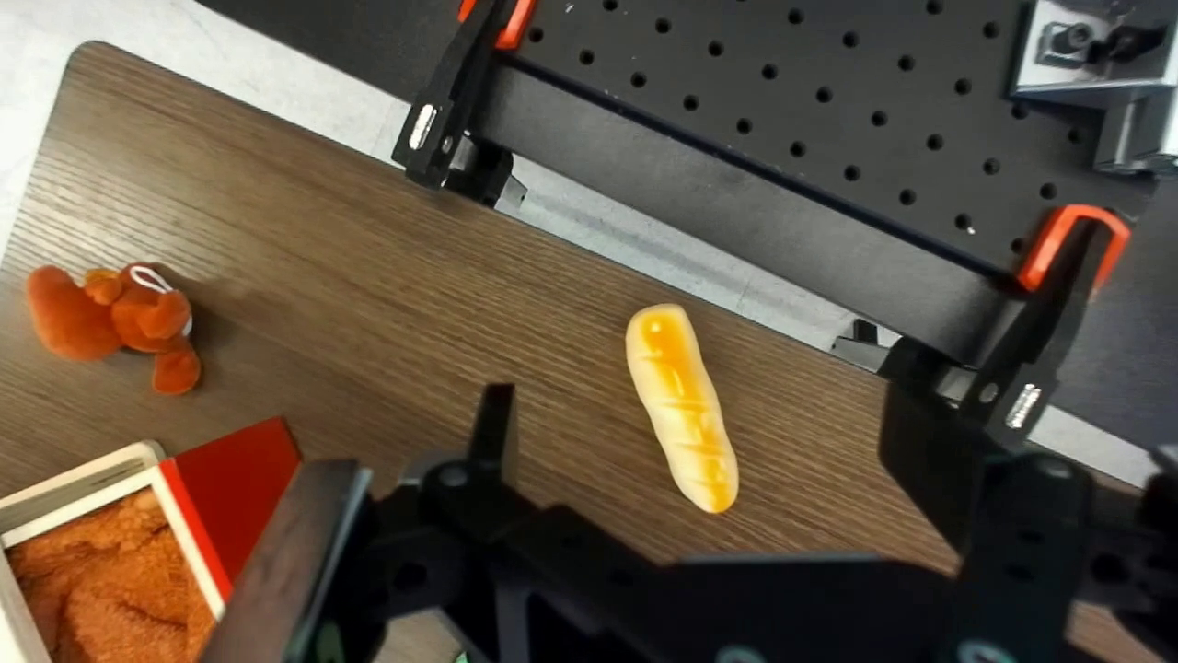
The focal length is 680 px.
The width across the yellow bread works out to 0.030 metres.
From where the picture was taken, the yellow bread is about 0.298 metres away.
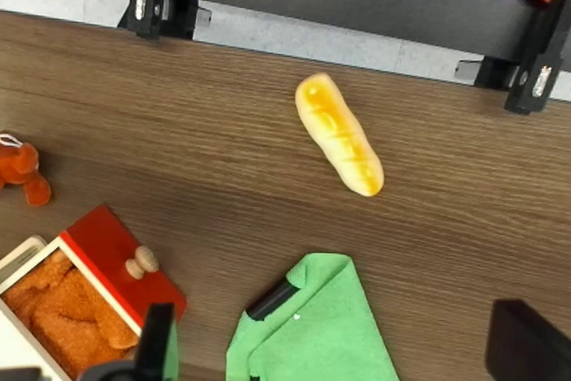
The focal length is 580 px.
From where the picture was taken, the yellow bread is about 0.410 metres away.
